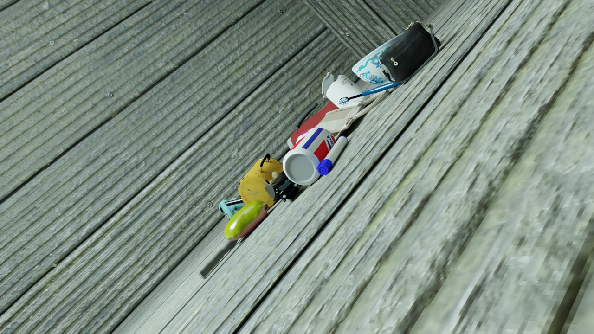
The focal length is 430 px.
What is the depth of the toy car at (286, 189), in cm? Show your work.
Opposite edges: (293, 182), (282, 199)
Real span parallel to the image plane ≈ 3.9 cm
Span in pixels = √((293 − 282)² + (199 − 182)²) = 20 px
Depth = focal length × real span / span in pixels = 430 × 3.9 / 20 = 83.8 cm
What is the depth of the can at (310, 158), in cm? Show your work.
Opposite edges: (320, 128), (295, 183)
Real span parallel to the image plane ≈ 11.4 cm
Span in pixels = √((320 − 295)² + (183 − 128)²) = 60 px
Depth = focal length × real span / span in pixels = 430 × 11.4 / 60 = 81.7 cm
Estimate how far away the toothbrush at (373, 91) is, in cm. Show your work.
Opposite edges: (338, 103), (399, 83)
Real span parallel to the image plane ≈ 14.1 cm
Span in pixels = √((399 − 338)² + (103 − 83)²) = 64 px
Depth = focal length × real span / span in pixels = 430 × 14.1 / 64 = 94.7 cm
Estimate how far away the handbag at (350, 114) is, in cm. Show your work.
Opposite edges: (333, 135), (388, 90)
Real span parallel to the image plane ≈ 16.0 cm
Span in pixels = √((388 − 333)² + (135 − 90)²) = 71 px
Depth = focal length × real span / span in pixels = 430 × 16.0 / 71 = 96.9 cm
